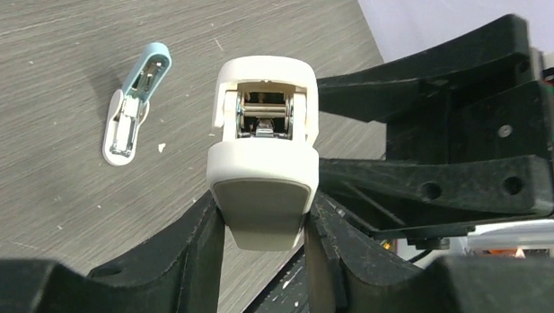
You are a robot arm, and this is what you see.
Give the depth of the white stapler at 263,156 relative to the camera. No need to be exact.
Approximately 0.09 metres.
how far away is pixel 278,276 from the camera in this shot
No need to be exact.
Approximately 0.45 metres.
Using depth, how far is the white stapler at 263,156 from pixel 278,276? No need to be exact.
Approximately 0.39 metres.
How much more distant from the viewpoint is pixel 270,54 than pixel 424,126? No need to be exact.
Approximately 0.30 metres.
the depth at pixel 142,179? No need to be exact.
Approximately 0.36 metres.
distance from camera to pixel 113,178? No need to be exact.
Approximately 0.34 metres.
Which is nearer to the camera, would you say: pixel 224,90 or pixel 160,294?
Pixel 160,294.
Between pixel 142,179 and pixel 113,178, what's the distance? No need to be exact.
Approximately 0.03 metres.
